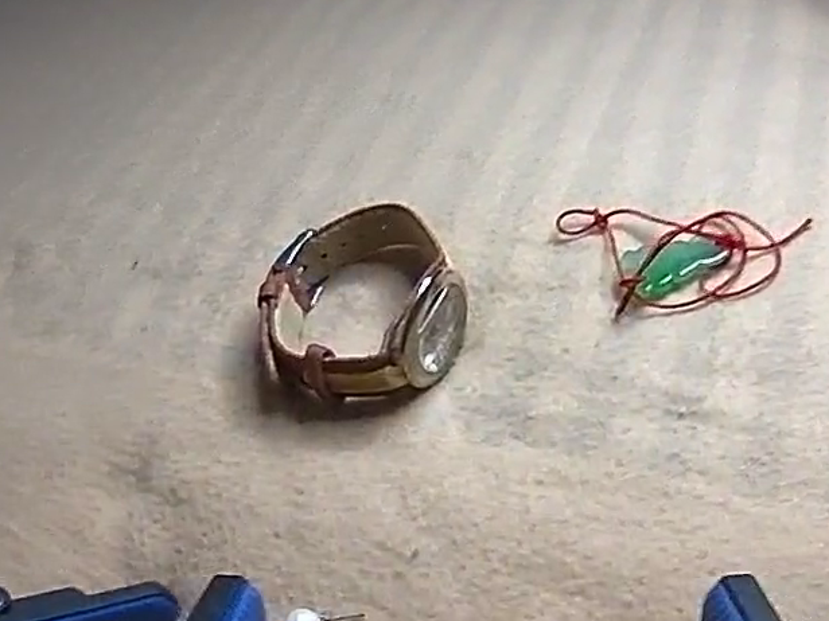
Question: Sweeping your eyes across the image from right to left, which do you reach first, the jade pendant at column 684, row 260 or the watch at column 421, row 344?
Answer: The jade pendant

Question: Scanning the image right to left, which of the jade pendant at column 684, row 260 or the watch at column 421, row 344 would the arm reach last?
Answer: The watch

